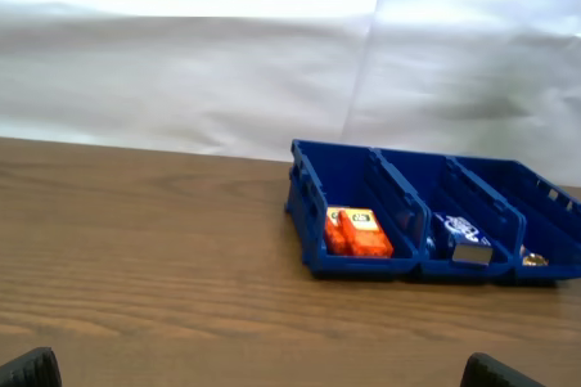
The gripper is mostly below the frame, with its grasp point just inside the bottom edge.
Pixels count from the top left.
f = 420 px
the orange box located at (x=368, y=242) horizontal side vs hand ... right
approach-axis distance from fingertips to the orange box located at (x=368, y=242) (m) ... 0.272
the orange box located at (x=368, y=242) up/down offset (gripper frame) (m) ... 0.113 down
